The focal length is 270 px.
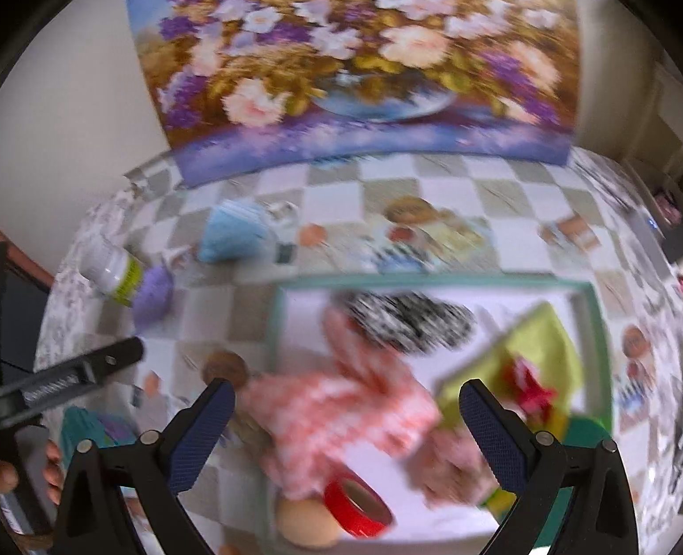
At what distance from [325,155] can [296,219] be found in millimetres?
107

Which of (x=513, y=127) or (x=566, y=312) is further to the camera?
(x=513, y=127)

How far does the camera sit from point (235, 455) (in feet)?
0.610

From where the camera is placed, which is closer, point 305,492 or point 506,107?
point 305,492

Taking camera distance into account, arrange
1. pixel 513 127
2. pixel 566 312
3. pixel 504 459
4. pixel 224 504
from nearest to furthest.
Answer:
pixel 504 459 < pixel 224 504 < pixel 566 312 < pixel 513 127

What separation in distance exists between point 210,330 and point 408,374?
0.196 m

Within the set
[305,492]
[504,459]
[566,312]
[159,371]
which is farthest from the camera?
[159,371]

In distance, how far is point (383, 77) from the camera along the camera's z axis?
24.9 centimetres

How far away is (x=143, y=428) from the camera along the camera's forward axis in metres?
0.204

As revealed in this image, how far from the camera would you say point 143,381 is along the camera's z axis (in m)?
0.231

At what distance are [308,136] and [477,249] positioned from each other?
0.787 feet

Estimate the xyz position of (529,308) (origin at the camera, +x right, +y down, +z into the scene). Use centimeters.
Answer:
(17.0, 2.5, 20.2)

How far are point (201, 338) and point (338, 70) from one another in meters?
0.330

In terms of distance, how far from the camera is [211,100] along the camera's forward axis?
268 millimetres

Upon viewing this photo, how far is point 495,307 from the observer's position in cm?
20.8

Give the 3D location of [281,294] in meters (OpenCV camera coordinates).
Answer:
(-0.049, 0.013, 0.218)

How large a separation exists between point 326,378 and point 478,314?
0.137m

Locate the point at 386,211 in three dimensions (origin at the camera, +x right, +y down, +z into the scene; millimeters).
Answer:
(46, -69, 275)

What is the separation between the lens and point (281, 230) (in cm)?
28.6

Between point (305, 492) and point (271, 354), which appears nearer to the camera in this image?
point (305, 492)

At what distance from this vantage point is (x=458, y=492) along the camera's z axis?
11.6 cm

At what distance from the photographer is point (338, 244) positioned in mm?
265

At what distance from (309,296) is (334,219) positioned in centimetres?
9.3
